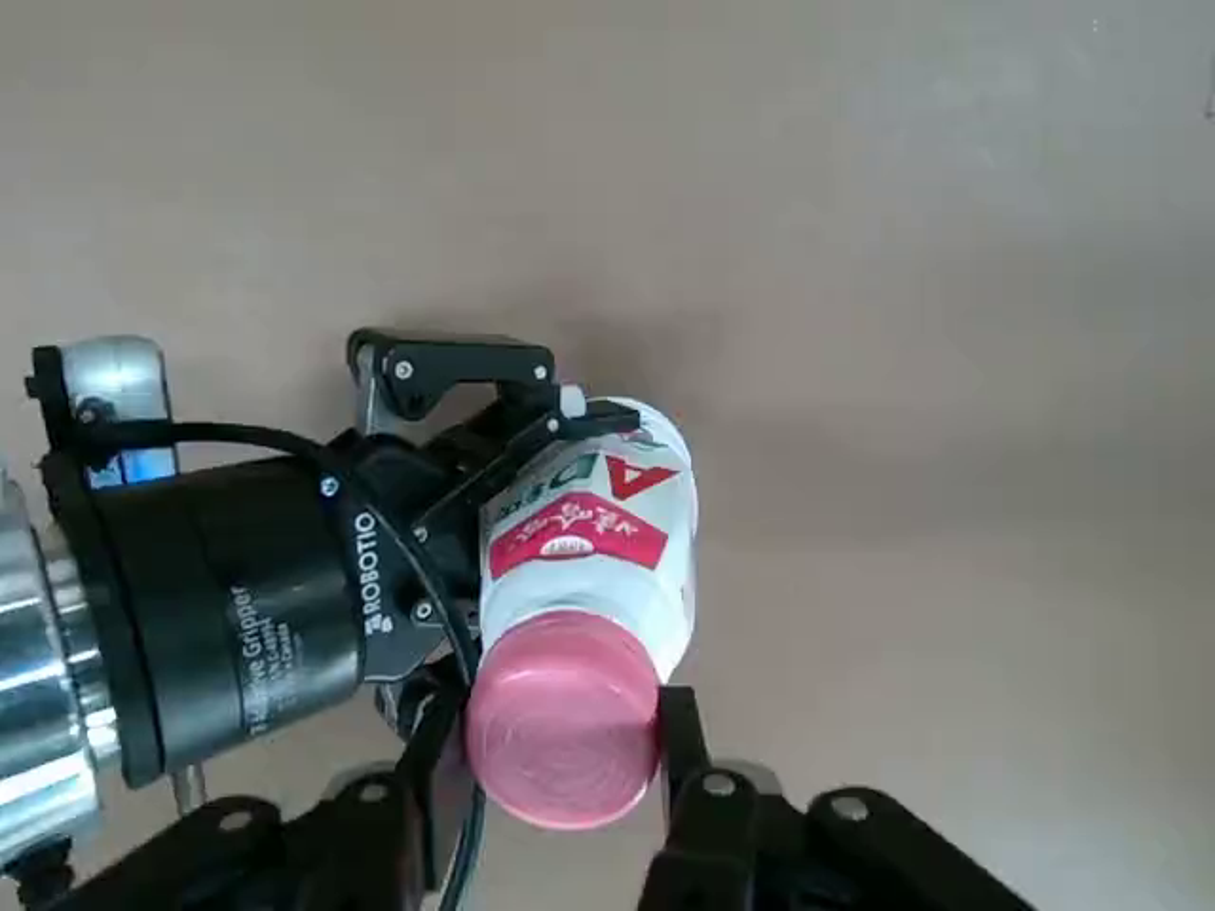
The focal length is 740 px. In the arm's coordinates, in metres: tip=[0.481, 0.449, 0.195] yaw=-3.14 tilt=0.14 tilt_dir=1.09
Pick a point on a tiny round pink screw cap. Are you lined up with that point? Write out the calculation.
Tiny round pink screw cap: at (559, 716)
Going straight down, the gripper lands at: (569, 716)
Gap right in the picture ≈ 0.000 m
Gap up in the picture ≈ 0.007 m
Picture right, in the arm's axes = (cos(yaw), sin(yaw)) = (cos(-3.14), sin(-3.14)) = (-1.000, -0.002)
Picture up, in the arm's axes = (-sin(yaw), cos(yaw)) = (0.002, -1.000)
Move = gap right × picture right + gap up × picture up = 0.000 × (-1.000, -0.002) + 0.007 × (0.002, -1.000) = (0.000, -0.007) m
New position = tip + move = (0.481, 0.449) + (0.000, -0.007) = (0.481, 0.442) m
Distance to move = √(0.000² + (-0.007)²) = 0.007 m
Lined up (within 0.02 m)? 0.007 < 0.02, so yes
